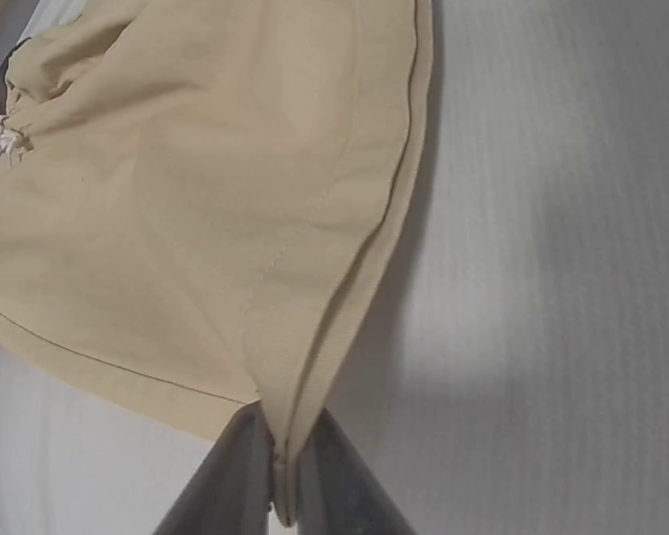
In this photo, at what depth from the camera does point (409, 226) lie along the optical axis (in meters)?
0.11

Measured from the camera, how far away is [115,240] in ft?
0.56

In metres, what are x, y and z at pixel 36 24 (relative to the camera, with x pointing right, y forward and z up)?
(-0.659, 0.657, 0.520)

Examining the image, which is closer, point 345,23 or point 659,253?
point 659,253

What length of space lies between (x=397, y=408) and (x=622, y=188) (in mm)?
75

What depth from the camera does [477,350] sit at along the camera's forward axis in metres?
0.10

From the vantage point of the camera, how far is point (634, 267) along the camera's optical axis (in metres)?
0.08

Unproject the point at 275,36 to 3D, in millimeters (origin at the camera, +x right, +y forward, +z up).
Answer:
(-20, 130, 82)

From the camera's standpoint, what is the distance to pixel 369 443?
0.11 m

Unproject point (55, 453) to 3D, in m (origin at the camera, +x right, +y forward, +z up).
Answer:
(-0.159, 0.204, -0.118)

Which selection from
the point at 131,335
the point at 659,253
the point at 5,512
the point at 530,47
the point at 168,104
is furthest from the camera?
the point at 5,512

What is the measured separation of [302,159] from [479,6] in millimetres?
75

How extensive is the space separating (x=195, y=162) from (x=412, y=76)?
0.283ft

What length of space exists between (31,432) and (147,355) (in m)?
0.18

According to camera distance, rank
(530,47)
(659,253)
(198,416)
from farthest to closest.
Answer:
(198,416) > (530,47) > (659,253)

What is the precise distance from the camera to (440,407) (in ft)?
0.33

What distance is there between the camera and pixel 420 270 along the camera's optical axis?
0.11 meters

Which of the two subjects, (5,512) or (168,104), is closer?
(168,104)

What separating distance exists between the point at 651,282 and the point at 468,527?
0.07 meters

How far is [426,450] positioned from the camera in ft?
0.33

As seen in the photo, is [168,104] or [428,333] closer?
[428,333]

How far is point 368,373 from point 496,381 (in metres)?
0.03

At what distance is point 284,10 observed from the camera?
4.98 inches
